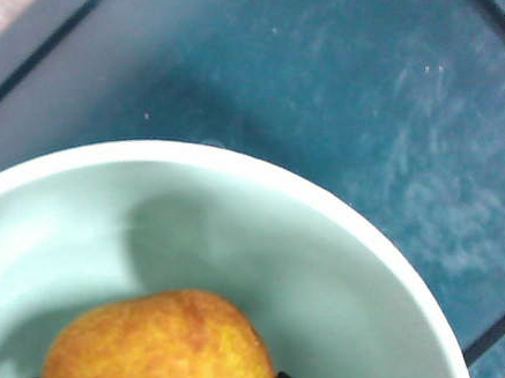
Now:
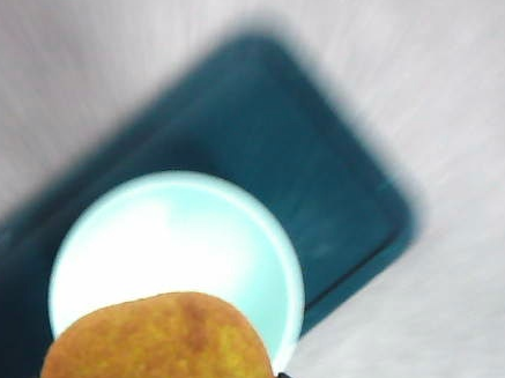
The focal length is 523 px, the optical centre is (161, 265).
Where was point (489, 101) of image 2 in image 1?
out of view
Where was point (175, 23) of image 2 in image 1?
out of view
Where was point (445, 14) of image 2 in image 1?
out of view
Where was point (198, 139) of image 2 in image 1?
[183, 59]
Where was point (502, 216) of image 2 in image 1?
out of view
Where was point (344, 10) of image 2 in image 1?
out of view
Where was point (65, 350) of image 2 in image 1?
moved
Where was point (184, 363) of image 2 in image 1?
moved
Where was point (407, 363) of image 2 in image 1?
out of view
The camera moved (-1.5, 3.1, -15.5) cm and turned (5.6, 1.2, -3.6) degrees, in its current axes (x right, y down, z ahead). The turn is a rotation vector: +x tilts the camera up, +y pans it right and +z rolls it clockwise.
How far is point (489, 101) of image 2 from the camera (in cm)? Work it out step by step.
Same point in image 1: out of view, so can't triangulate
Depth by eye ≈ 30.8 cm
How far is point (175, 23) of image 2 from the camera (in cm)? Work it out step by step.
Same point in image 1: out of view, so can't triangulate
Depth by eye ≈ 30.5 cm
